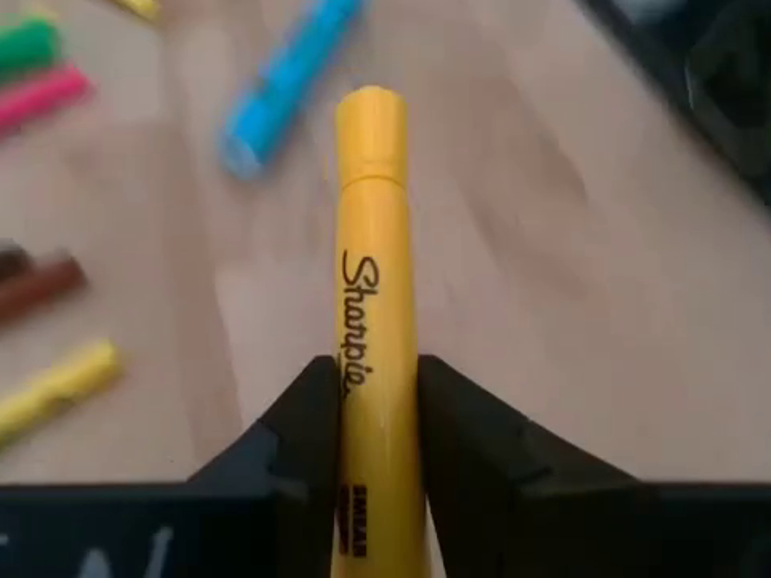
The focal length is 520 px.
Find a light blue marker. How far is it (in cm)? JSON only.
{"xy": [272, 101], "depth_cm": 19.0}
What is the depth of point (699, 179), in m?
0.20
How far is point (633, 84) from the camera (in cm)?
22.6
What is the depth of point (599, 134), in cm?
20.9
